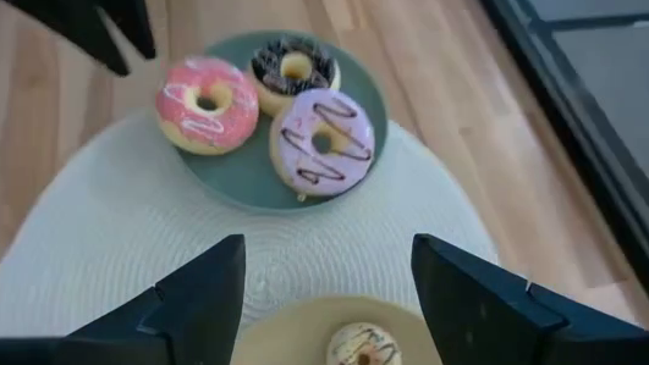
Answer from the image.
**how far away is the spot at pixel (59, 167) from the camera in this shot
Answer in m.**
0.300 m from the camera.

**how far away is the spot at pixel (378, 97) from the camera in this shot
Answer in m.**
0.362 m from the camera.

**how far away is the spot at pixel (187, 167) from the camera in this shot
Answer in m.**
0.306 m from the camera.

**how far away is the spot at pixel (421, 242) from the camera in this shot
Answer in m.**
0.108 m from the camera.

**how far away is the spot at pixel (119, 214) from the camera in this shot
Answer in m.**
0.291 m from the camera.

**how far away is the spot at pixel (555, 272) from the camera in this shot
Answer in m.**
0.329 m from the camera.

